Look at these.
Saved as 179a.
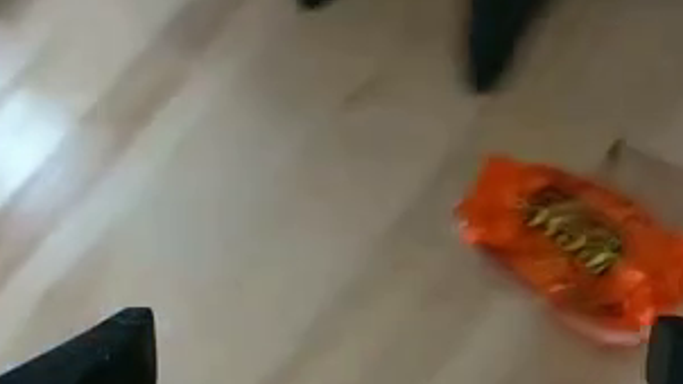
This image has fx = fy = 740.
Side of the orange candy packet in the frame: right.
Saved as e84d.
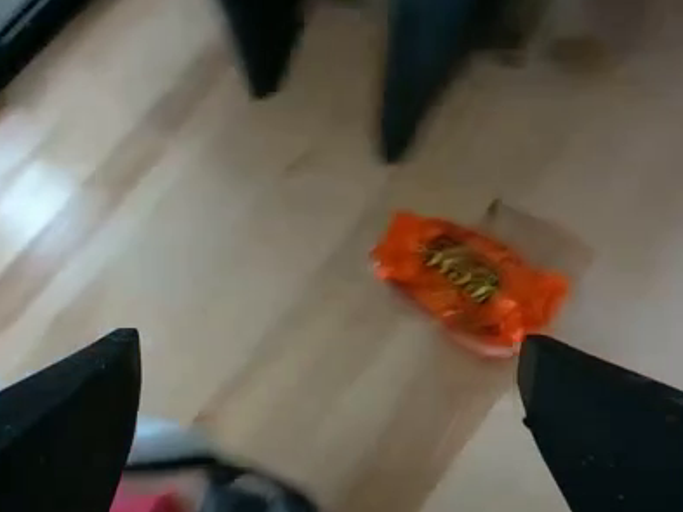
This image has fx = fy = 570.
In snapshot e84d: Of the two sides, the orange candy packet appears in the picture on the right.
